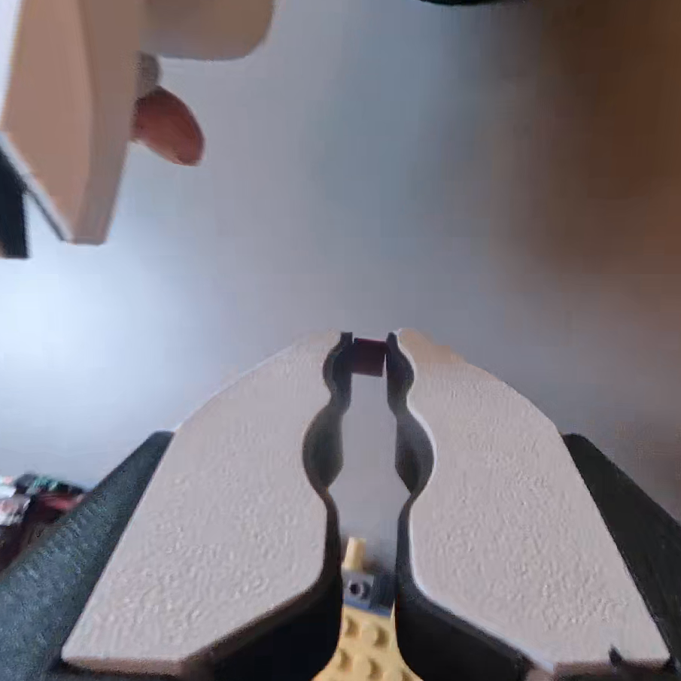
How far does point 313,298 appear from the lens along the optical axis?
203 mm

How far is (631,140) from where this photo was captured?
179 mm

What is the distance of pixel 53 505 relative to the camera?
0.591 ft

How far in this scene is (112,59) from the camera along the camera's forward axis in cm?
9.8

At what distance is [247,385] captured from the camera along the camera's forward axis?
0.107 m

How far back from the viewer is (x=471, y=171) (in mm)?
195

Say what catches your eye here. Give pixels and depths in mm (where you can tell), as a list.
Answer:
- tan plate (369, 679): 145 mm
- grey table (353, 163): 212 mm
- small dark red brick (369, 357)
